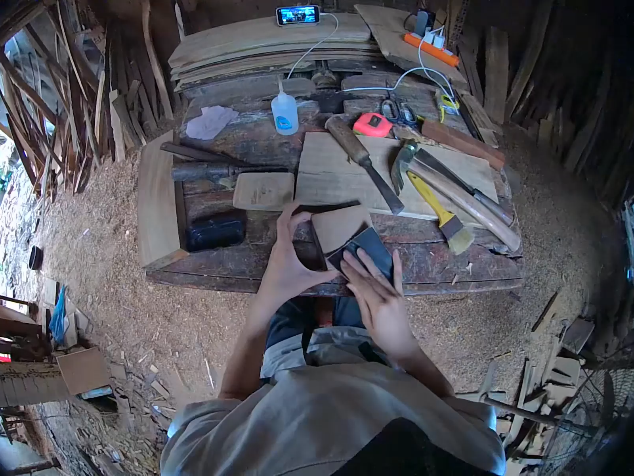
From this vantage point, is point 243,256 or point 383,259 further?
point 243,256

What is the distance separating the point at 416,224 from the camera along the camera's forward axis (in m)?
0.42

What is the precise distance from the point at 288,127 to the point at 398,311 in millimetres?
386

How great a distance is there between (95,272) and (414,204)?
1939 millimetres

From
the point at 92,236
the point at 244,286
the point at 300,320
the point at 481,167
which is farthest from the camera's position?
the point at 92,236

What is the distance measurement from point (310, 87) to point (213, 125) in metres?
0.25

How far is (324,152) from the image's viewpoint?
442 millimetres

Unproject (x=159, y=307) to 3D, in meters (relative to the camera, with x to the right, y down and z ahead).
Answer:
(-0.943, 0.417, 1.193)

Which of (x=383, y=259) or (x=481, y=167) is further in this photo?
(x=481, y=167)

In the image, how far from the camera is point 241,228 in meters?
0.41

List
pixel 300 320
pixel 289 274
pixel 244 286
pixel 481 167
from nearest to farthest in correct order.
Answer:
1. pixel 289 274
2. pixel 244 286
3. pixel 481 167
4. pixel 300 320

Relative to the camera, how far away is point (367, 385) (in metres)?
0.28

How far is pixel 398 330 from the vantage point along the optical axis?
1.000ft

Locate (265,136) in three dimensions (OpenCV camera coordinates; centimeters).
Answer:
(-10.7, -21.7, 47.6)

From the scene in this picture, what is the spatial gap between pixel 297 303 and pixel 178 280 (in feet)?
1.21

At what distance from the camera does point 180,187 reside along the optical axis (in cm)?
42.7

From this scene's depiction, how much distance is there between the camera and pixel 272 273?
0.34m

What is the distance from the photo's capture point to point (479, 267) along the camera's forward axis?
391mm

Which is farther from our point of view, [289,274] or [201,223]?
[201,223]

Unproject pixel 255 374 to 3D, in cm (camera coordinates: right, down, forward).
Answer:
(-10.5, 24.0, 36.7)

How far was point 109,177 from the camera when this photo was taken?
145.5cm

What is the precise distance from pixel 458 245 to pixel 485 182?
18.9 cm

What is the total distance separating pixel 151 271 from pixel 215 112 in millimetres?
381
